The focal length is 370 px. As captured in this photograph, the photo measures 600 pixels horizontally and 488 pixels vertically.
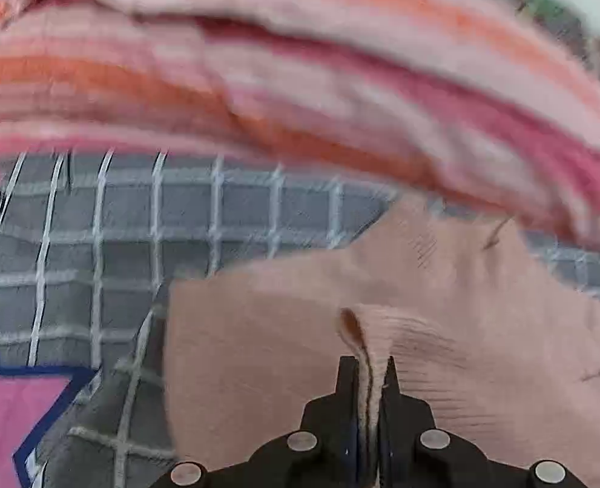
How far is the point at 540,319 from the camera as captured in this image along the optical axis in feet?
0.81

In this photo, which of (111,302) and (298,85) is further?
(298,85)

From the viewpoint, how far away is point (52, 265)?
0.21 metres

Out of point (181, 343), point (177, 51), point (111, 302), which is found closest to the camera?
point (181, 343)

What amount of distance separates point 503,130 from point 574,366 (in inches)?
8.22

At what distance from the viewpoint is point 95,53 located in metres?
0.27

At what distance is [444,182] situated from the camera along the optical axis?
1.022 feet

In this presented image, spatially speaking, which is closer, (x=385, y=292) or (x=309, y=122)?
(x=385, y=292)

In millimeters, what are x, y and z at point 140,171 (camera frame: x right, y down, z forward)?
(-114, -52, 244)

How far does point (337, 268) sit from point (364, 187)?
7.0cm

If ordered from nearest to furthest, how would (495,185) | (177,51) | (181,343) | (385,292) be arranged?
(181,343) → (385,292) → (177,51) → (495,185)

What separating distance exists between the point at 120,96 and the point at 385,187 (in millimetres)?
247

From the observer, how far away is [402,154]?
301mm

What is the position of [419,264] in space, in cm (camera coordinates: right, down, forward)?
(8.2, 1.4, 24.9)

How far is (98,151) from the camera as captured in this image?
25.0 cm

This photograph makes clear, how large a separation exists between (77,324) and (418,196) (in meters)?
0.27

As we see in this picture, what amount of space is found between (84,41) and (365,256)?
32.0 cm

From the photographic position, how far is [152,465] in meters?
0.14

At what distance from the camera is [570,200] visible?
0.30 m

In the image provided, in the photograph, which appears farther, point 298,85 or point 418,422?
point 298,85

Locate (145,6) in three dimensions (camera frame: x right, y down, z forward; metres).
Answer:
(-0.141, -0.202, 0.254)

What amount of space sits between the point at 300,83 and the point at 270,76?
2.5 centimetres

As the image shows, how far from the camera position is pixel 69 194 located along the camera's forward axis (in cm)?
23.1
